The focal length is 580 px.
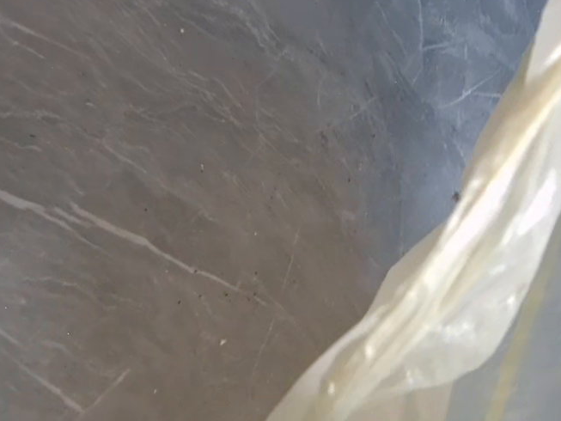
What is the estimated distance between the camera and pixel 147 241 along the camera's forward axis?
0.720 feet

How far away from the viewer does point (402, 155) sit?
0.351 m

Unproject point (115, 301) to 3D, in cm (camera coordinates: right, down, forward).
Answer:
(-5.9, 3.0, 21.0)

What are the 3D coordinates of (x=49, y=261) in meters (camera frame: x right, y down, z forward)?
(-0.076, 0.015, 0.192)

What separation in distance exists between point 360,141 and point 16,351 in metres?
0.200

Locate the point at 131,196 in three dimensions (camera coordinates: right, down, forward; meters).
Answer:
(-0.055, -0.005, 0.215)

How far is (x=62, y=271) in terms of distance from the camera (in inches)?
7.68

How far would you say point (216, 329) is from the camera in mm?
243

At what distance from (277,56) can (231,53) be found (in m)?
0.029

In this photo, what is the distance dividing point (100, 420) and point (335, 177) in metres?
0.158

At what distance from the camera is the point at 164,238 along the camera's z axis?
225 millimetres

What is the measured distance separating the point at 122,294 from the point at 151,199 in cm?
3.5

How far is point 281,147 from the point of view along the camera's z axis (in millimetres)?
273

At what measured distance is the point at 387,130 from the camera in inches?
13.36

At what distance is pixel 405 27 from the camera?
35.5 centimetres

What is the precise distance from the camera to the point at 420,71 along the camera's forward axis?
14.44 inches
